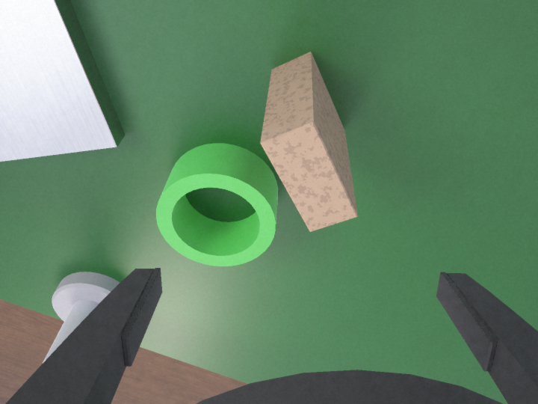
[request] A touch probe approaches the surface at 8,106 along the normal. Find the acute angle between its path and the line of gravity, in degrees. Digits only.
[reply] 0
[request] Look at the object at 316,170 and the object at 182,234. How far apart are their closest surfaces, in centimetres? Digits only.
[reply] 4
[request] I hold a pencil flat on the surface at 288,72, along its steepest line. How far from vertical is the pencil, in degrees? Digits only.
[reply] 0
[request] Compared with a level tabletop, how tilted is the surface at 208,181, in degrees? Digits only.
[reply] 0
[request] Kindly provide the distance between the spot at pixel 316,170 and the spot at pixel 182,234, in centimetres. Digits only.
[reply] 18
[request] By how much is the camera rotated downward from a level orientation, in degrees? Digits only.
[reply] 53
